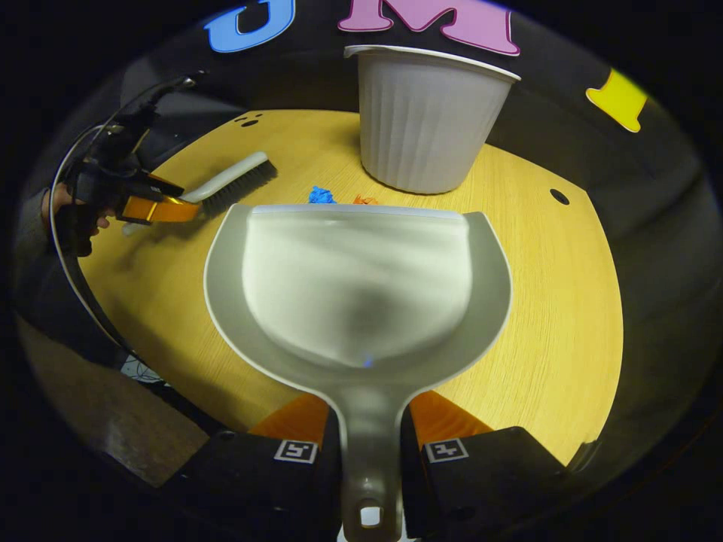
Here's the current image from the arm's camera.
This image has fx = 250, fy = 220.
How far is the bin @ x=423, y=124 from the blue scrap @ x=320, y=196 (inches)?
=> 6.8 in.
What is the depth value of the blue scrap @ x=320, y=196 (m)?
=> 0.310 m.
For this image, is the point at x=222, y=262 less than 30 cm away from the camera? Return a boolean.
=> True
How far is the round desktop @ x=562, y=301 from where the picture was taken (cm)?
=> 24.7 cm.
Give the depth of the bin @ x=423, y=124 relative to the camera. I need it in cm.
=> 23.0 cm.
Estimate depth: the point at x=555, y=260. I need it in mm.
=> 285 mm.
